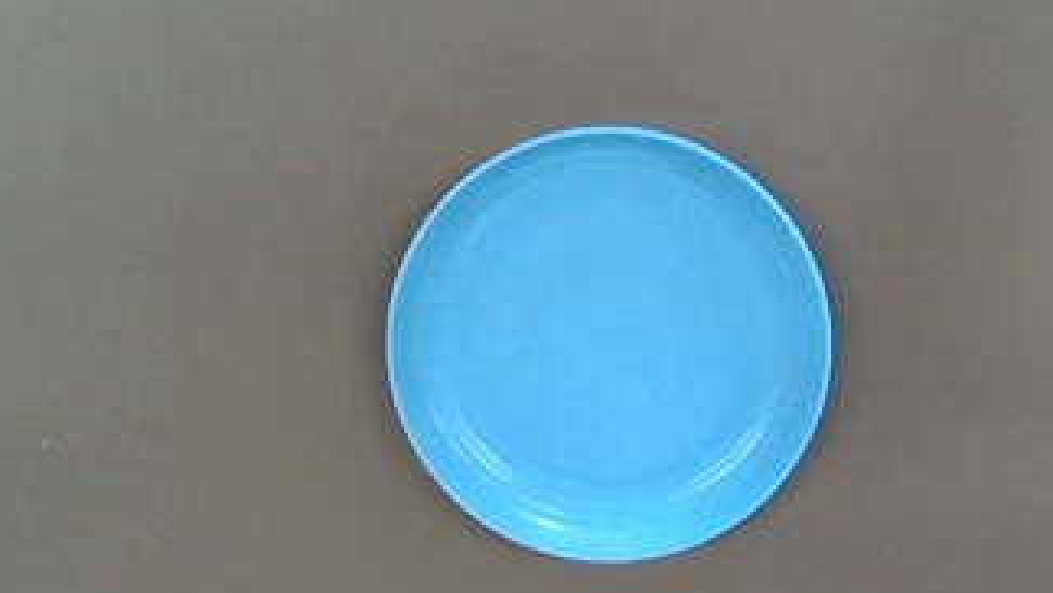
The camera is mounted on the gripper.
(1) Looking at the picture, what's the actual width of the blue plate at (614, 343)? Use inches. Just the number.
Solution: 8.0
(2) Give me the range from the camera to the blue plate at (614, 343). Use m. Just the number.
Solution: 0.585
